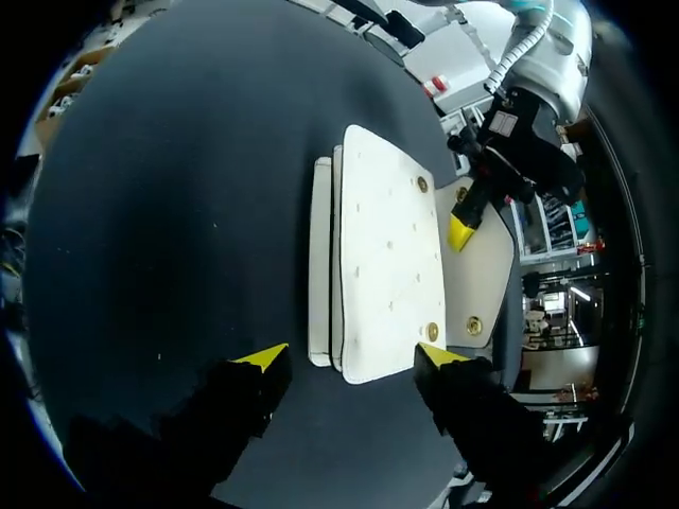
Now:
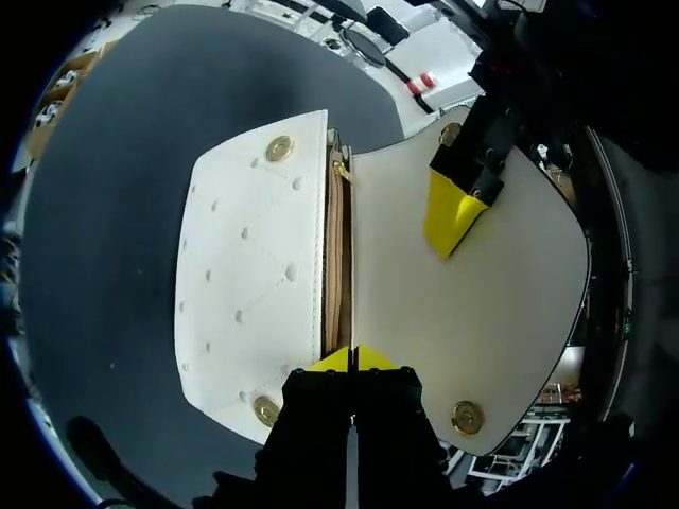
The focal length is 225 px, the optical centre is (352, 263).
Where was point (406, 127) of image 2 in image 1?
hidden
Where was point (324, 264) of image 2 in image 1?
moved
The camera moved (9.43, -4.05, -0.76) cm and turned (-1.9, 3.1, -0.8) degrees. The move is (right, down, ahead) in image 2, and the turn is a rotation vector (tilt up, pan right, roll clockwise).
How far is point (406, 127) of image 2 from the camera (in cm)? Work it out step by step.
Same point in image 1: hidden, so can't triangulate
Depth by eye: about 223.1 cm
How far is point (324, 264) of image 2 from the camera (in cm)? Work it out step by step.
Same point in image 1: it moved, so can't triangulate
Depth by eye: about 10.7 cm
